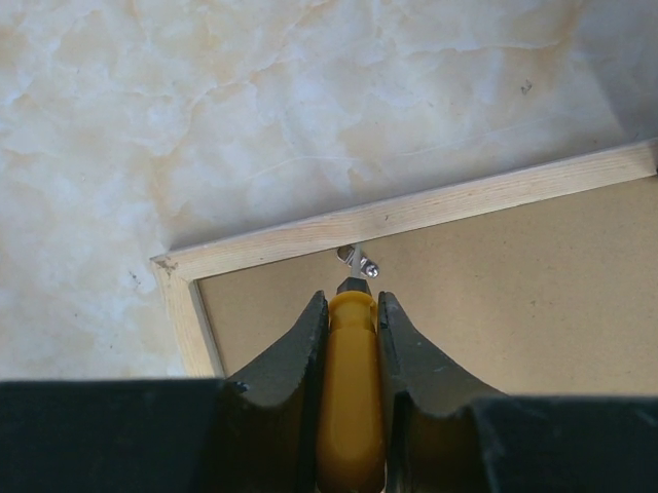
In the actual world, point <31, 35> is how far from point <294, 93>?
13.7 centimeters
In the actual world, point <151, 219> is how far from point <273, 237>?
7.3 centimeters
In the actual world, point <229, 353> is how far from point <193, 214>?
7.5 centimeters
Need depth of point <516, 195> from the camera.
19.4 centimeters
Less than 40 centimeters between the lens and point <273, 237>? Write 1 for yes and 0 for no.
1
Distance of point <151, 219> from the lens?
23.7 centimeters
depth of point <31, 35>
23.0 centimeters
